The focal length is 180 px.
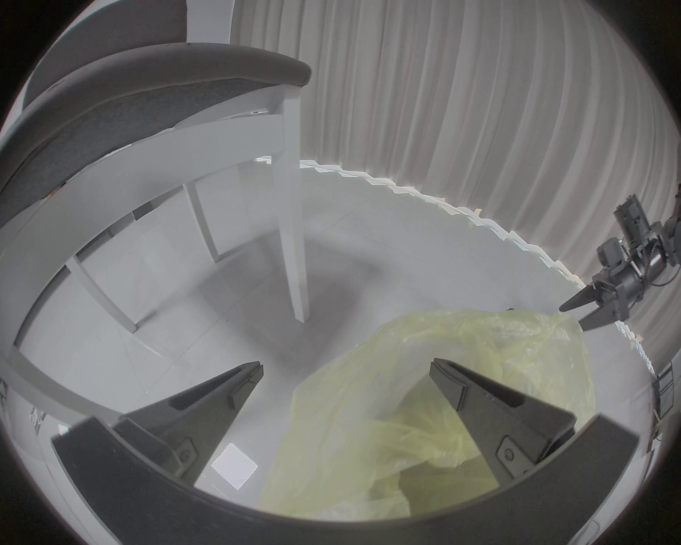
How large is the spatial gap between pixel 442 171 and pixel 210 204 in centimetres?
132.5

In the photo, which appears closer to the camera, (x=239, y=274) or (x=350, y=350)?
(x=350, y=350)

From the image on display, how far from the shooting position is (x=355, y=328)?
424 mm

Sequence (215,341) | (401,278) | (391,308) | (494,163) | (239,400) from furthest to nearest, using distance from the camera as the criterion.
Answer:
(494,163) > (401,278) > (391,308) > (215,341) > (239,400)

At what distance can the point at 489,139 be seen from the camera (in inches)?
27.21

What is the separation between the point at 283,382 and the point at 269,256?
0.383 m

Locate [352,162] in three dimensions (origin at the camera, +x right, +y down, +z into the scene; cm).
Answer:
(8.2, -79.8, 119.9)

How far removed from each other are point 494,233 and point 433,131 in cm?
70.6

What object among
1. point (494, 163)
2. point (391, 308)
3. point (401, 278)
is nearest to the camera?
point (391, 308)

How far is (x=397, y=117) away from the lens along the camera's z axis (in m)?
0.886

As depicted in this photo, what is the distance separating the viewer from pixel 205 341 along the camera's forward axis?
13.88 inches

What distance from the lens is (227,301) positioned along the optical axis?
435 mm

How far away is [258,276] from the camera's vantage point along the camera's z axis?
50.4 centimetres

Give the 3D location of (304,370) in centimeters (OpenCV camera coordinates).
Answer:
(-7.5, 19.8, 34.3)

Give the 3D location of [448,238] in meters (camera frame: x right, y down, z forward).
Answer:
(0.493, -0.157, 0.760)

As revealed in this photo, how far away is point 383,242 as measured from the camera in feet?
2.223

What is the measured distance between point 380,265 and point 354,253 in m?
0.096

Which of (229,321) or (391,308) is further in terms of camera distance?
(391,308)

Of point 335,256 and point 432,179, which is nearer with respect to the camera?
point 335,256

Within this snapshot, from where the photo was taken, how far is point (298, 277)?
1.023ft

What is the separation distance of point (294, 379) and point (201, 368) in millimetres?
210

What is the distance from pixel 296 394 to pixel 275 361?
0.269 feet

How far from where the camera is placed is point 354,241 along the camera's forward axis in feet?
2.178
